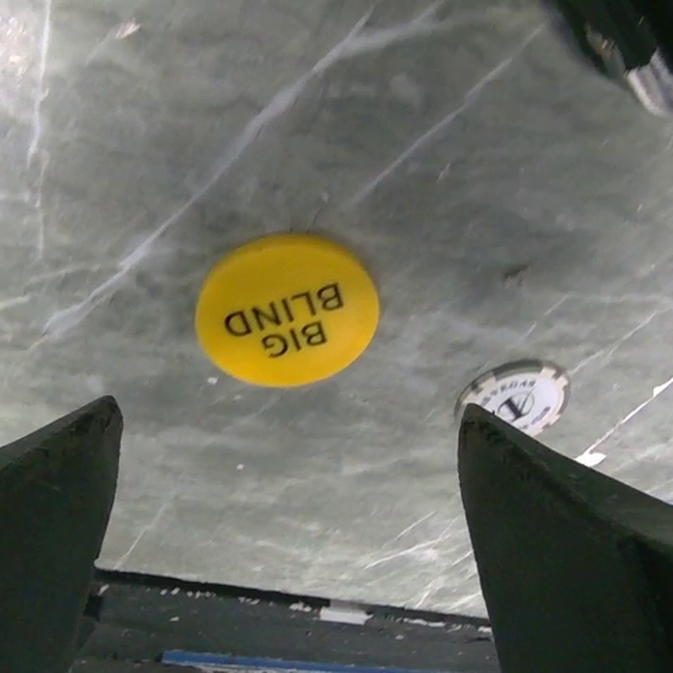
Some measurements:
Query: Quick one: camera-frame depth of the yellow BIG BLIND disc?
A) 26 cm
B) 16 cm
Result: B) 16 cm
